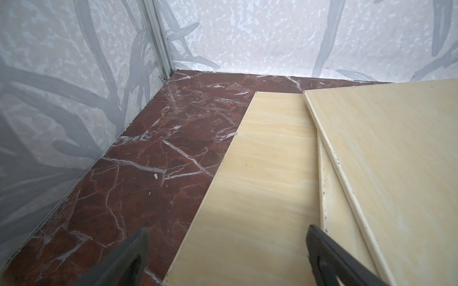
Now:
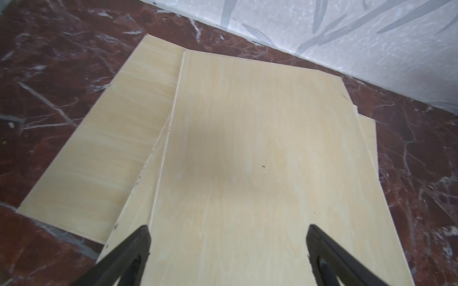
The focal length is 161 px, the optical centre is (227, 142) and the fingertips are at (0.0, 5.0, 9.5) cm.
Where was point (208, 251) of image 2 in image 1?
out of view
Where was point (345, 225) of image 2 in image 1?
out of view
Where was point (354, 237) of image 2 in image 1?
out of view
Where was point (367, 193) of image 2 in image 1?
out of view
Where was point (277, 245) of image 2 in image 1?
out of view
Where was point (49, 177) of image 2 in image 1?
[194, 233]
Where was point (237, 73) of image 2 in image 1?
[381, 96]
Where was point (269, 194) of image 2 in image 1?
out of view
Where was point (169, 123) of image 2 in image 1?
[332, 155]
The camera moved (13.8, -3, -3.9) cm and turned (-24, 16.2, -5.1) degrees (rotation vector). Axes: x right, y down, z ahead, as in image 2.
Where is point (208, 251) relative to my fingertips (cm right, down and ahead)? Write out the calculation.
Same point in image 1: out of view, so can't triangulate
Depth by eye: about 17.4 cm
Right of the camera: about -2.1 cm
Down from the camera: about 11.1 cm
Offset = (right, down, depth) - fingertips = (-2.1, 11.1, 17.4) - (0.0, 5.0, 9.5) = (-2.1, 6.1, 7.9) cm
Would closing now pinch that exact spot? no
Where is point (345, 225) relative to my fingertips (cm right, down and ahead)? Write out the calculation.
Same point in image 1: out of view, so can't triangulate
Depth by eye: about 20.2 cm
Right of the camera: about 14.9 cm
Down from the camera: about 9.8 cm
Offset = (right, down, depth) - fingertips = (14.9, 9.8, 20.2) - (0.0, 5.0, 9.5) = (14.9, 4.8, 10.7) cm
Would closing now pinch that exact spot? no
